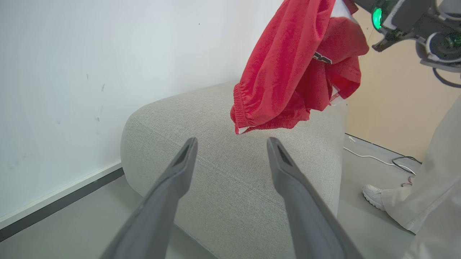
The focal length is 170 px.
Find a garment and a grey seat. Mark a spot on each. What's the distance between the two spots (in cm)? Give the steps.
Garment: pixel (301, 73), depth ≈ 20.0 cm
Grey seat: pixel (231, 214), depth ≈ 33.0 cm
Offset in the image plane ≈ 23.8 cm
Depth offset = 33.0 − 20.0 = 13.0 cm
Total distance = √(offset in the image plane² + depth offset²) = √(23.8² + 13.0²) = 27.1 cm
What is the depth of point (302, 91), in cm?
26.1
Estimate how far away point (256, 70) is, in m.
0.244
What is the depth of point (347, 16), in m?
0.194
